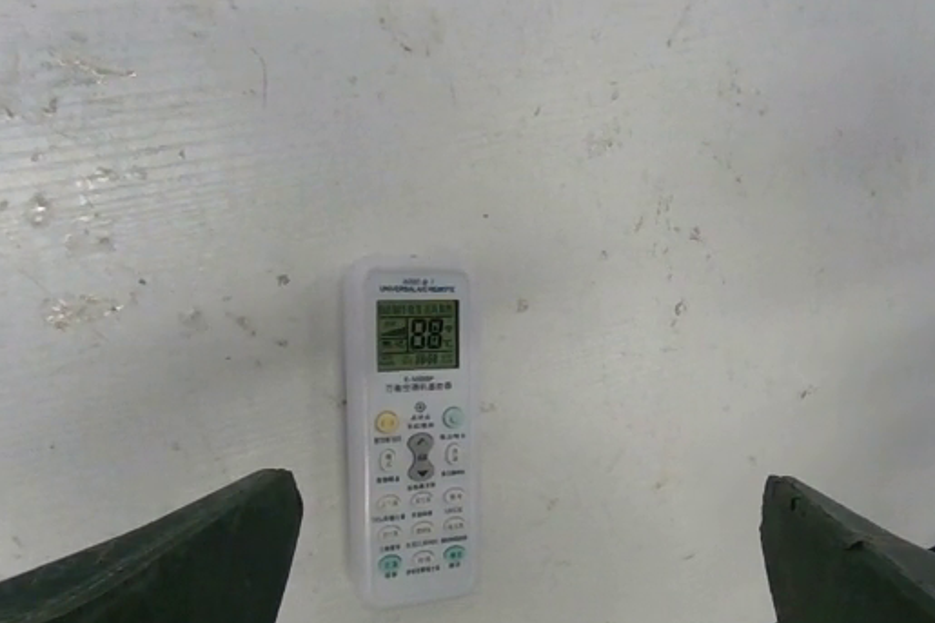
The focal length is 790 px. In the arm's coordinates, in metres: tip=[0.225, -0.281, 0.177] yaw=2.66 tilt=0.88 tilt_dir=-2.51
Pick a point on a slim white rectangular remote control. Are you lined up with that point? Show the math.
Slim white rectangular remote control: at (413, 315)
Spot straight below the gripper: (344, 395)
Error right in the picture ≈ 0.023 m
Error up in the picture ≈ 0.029 m
Picture right, in the arm's axes = (cos(yaw), sin(yaw)) = (cos(2.66), sin(2.66)) = (-0.886, 0.463)
Picture up, in the arm's axes = (-sin(yaw), cos(yaw)) = (-0.463, -0.886)
Move = error right × picture right + error up × picture up = 0.023 × (-0.886, 0.463) + 0.029 × (-0.463, -0.886) = (-0.034, -0.015) m
Target = tip + move = (0.225, -0.281) + (-0.034, -0.015) = (0.191, -0.296) m
Distance to move = √((-0.034)² + (-0.015)²) = 0.037 m
Lined up (within 0.02 m)? 0.037 ≥ 0.02, so no
